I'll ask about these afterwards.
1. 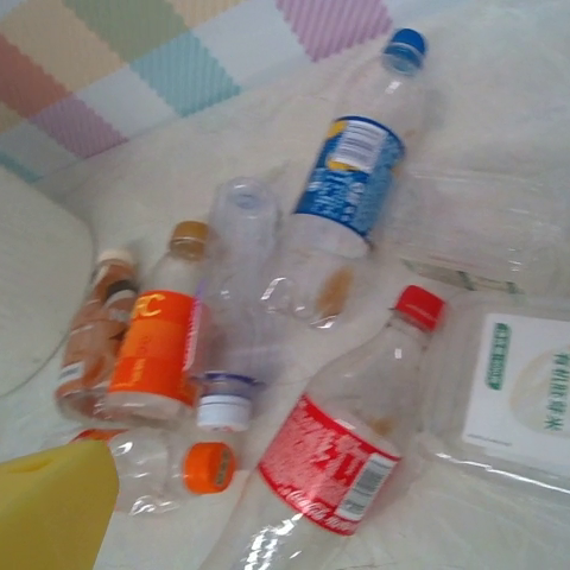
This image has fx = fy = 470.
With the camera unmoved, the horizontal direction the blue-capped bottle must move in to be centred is left.
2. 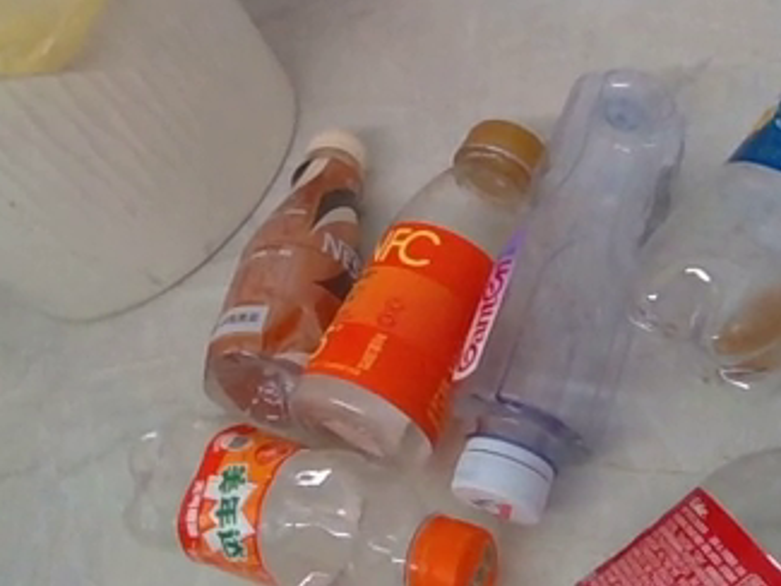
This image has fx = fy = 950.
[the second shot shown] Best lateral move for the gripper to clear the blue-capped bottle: left.
